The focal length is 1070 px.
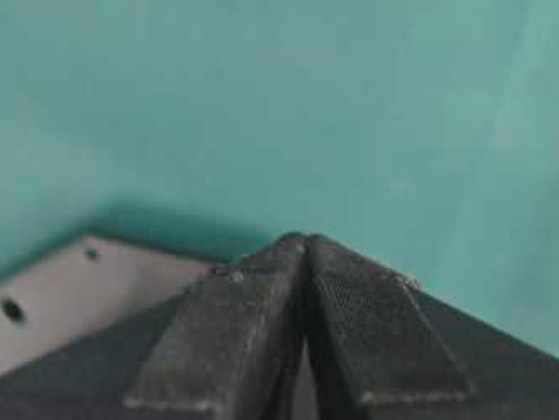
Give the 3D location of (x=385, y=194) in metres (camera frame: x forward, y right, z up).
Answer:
(0.422, 0.042, 0.006)

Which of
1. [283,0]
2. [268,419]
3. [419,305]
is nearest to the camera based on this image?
[419,305]

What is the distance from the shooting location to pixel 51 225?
0.422 m

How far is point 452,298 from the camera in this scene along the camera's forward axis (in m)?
0.439

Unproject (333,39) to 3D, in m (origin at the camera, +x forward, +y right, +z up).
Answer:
(0.400, 0.020, 0.064)

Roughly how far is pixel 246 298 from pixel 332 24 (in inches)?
11.14

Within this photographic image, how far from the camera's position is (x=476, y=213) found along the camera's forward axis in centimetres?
42.6

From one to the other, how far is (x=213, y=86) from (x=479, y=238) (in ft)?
0.405

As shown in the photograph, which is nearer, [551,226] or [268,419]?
[268,419]

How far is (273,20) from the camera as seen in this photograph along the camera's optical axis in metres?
0.398

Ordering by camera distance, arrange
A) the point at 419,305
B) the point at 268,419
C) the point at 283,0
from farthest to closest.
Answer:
the point at 283,0, the point at 268,419, the point at 419,305

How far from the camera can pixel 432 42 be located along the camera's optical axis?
1.319 feet

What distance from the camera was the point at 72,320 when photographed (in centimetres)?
42.9

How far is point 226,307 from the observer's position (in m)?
0.125

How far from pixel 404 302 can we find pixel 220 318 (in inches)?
0.86

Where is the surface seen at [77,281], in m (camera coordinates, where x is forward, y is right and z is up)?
(0.424, -0.080, -0.029)

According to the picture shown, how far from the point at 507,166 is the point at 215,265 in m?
0.122

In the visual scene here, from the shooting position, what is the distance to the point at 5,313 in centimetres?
42.9

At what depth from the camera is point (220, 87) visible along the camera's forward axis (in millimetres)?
405

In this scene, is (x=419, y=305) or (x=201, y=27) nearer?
(x=419, y=305)

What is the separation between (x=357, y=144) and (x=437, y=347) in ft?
1.016

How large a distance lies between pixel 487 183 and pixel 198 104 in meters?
0.118

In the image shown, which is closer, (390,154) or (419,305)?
(419,305)
